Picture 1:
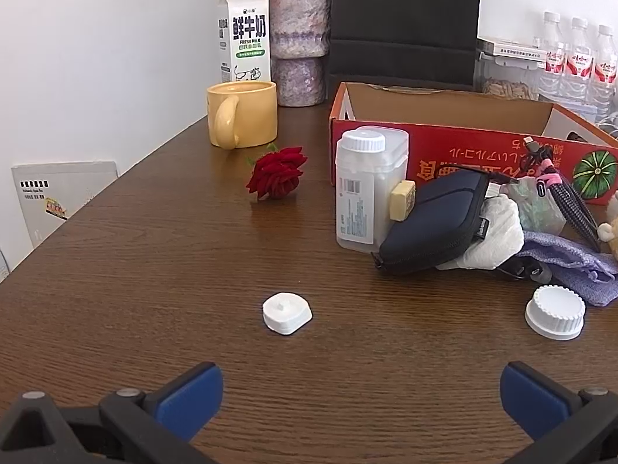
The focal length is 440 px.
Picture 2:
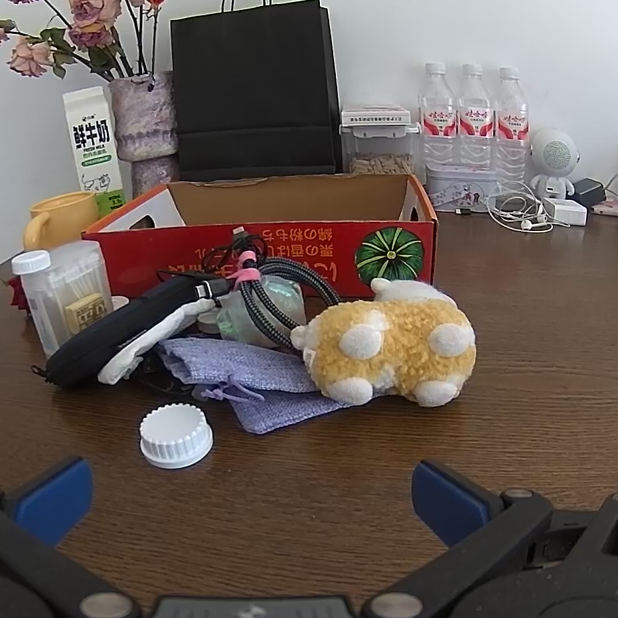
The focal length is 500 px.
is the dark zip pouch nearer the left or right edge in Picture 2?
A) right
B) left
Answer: B)
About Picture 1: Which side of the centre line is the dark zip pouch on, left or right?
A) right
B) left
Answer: A)
